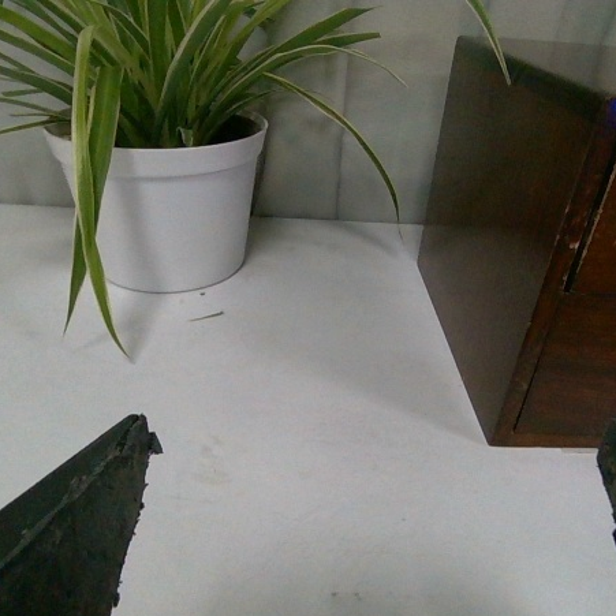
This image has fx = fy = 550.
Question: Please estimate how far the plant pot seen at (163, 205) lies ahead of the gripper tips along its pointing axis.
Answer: About 334 millimeters.

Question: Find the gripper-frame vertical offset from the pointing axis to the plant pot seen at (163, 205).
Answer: 56 millimeters down.

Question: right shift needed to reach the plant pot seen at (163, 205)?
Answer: No.

